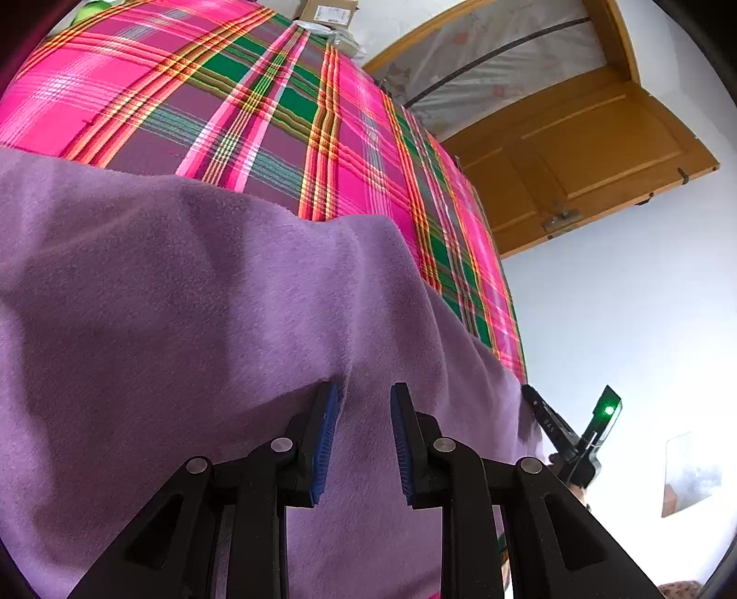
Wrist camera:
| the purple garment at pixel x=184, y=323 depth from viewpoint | 3in |
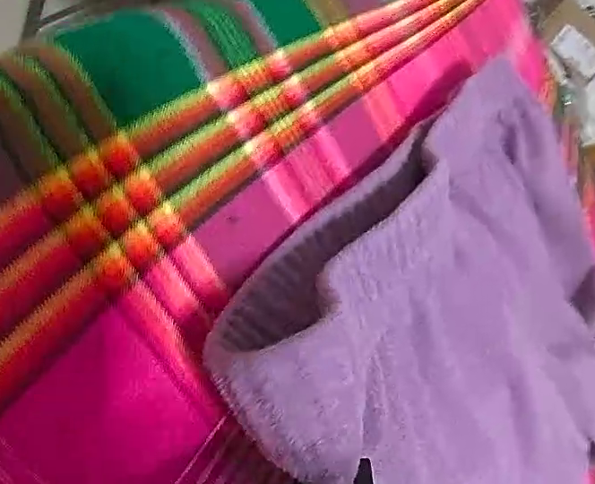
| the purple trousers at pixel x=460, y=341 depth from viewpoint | 8in |
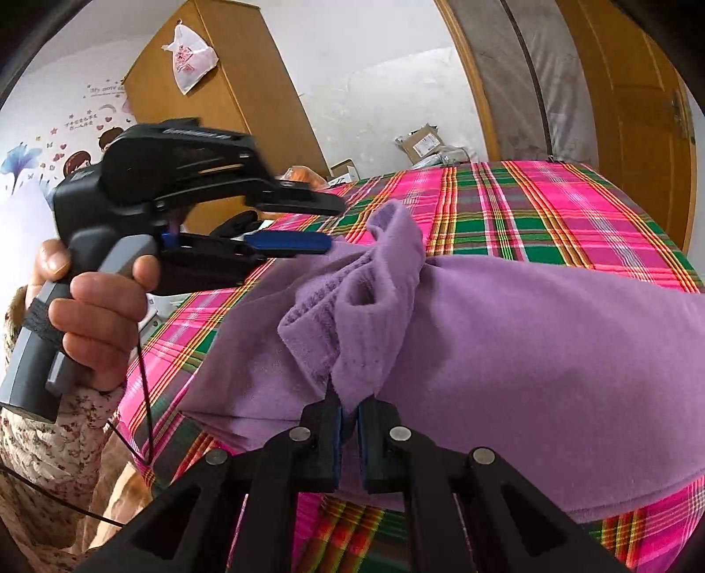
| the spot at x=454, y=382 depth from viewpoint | 5in |
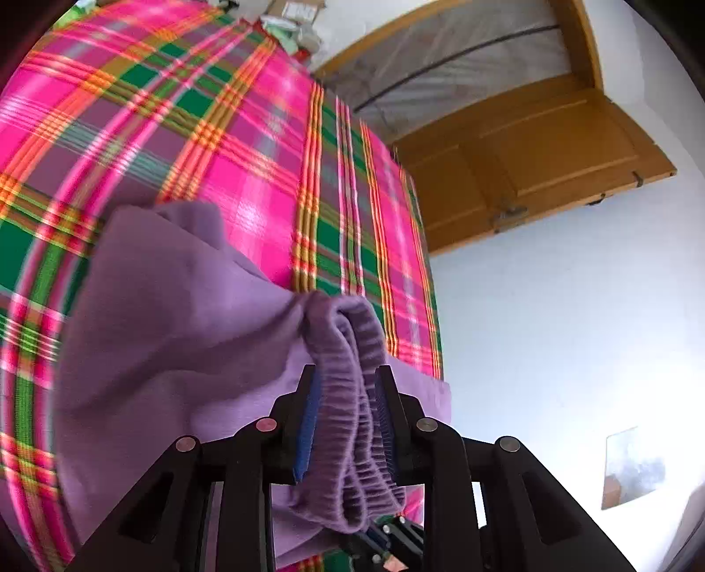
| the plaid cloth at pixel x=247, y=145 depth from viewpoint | 9in |
